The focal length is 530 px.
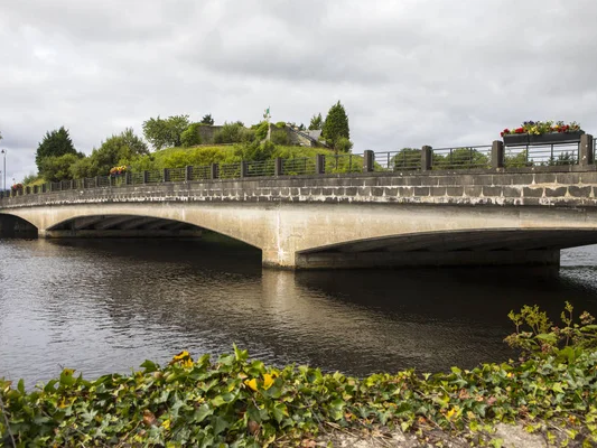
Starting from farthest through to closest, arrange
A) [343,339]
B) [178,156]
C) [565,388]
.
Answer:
[178,156] → [343,339] → [565,388]

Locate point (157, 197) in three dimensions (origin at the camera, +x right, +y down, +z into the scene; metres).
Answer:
(-8.62, -1.61, 32.55)

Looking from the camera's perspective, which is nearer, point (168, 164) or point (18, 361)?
point (18, 361)

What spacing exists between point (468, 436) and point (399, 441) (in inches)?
26.7

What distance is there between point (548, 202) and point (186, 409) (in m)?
13.0

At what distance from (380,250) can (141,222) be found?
84.3 ft

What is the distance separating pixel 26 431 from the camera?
14.5 ft

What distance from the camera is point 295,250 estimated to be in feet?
75.3

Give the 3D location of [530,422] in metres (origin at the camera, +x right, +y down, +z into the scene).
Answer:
(2.26, 1.94, 5.22)

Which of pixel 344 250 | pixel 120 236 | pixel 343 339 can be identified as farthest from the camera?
pixel 120 236

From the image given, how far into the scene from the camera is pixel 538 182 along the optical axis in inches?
593

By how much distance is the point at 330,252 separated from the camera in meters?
23.7

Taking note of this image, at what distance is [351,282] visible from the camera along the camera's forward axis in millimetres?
21011

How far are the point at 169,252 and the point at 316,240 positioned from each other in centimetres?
1603

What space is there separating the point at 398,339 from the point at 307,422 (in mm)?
8505

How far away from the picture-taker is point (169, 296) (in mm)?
18835

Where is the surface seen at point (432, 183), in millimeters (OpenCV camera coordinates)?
(4440, -1351, 17665)

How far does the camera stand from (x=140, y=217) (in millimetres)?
41465

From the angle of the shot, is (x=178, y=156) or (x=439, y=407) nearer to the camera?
(x=439, y=407)

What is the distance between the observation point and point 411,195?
1830 cm

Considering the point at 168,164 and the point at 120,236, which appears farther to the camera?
the point at 168,164

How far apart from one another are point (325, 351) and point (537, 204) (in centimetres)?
766

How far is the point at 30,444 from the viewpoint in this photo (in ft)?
14.2
